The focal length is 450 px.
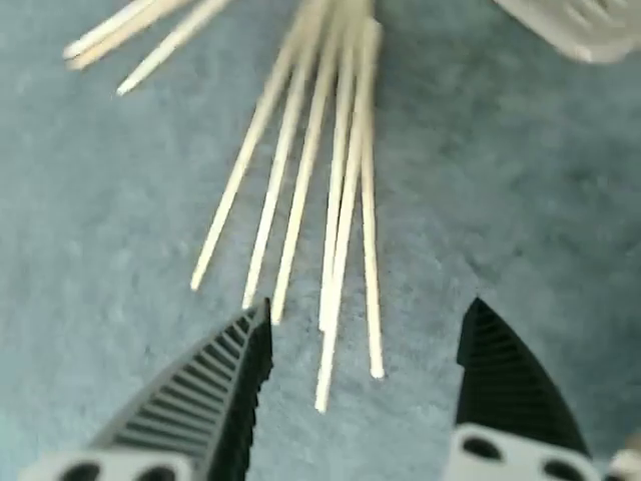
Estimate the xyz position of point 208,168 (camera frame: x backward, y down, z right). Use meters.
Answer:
(-0.228, -0.034, -0.052)

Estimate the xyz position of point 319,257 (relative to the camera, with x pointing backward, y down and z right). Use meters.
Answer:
(-0.224, 0.010, 0.004)

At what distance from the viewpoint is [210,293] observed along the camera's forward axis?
243 mm

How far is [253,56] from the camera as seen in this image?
211mm

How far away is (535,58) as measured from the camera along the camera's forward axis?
181mm

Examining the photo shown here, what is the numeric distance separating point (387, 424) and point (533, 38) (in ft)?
0.624

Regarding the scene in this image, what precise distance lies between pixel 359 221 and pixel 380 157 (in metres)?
0.031

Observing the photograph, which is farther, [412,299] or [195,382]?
[412,299]

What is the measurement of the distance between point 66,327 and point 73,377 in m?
0.033

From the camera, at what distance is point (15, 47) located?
9.20 inches

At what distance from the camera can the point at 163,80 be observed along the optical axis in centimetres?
22.3

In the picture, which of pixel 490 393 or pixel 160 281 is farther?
pixel 160 281

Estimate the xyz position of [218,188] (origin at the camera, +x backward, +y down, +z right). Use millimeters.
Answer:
(-229, -25, -47)

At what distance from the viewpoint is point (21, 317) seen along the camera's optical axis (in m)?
0.271

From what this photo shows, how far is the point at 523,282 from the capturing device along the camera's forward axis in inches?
8.03

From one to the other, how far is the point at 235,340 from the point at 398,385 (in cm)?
14.4

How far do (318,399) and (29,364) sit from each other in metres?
0.181

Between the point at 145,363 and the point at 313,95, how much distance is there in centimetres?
17.6

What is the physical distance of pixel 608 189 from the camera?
188 mm

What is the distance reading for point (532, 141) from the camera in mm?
190
